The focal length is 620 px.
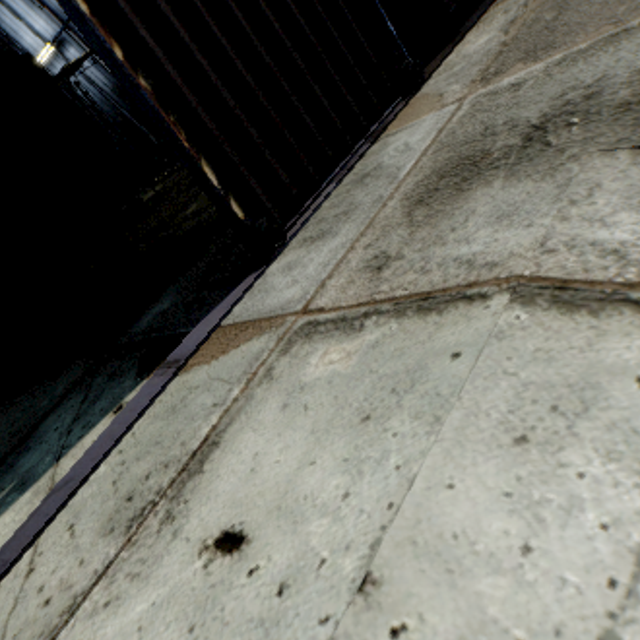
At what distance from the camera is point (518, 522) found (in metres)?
2.96

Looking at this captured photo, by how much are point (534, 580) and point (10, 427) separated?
834 centimetres

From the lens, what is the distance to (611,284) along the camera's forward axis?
155 inches

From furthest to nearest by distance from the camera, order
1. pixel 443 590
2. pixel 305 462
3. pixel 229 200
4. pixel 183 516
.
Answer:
pixel 229 200 → pixel 183 516 → pixel 305 462 → pixel 443 590

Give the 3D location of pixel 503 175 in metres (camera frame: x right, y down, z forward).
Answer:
(1.59, -1.26, 5.66)

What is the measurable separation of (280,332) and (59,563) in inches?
107

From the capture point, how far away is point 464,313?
429 cm

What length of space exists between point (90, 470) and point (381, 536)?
3.69 metres

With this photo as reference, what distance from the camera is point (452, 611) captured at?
2.75m

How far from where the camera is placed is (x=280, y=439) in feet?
14.4

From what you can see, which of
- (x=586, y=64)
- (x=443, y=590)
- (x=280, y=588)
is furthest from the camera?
(x=586, y=64)

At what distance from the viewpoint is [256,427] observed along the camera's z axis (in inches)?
185

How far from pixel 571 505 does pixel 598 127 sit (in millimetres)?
3562

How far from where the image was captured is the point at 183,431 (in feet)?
17.7

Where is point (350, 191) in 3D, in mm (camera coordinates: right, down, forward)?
(342, -1634, 8026)

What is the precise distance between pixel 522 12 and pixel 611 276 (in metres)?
7.52

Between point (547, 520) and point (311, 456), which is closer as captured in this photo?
point (547, 520)

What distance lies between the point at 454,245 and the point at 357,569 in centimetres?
292

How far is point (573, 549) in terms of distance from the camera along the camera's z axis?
280 centimetres

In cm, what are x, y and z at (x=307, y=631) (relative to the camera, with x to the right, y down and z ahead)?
(-7, 148, 292)

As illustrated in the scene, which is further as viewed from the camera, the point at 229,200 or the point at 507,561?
the point at 229,200

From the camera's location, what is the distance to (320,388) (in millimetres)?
4597

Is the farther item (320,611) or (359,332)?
(359,332)
